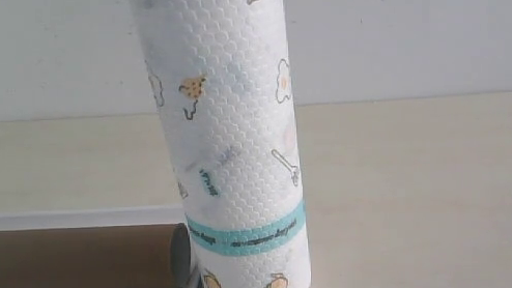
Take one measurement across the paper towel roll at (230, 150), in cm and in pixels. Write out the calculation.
True size ≈ 7.6 cm
Opposite edges: (171, 157), (297, 143)
Size in the image = √((297 - 171)² + (157 - 143)²) = 127 px
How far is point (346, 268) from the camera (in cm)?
39.9
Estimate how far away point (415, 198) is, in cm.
47.1
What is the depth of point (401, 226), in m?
0.437
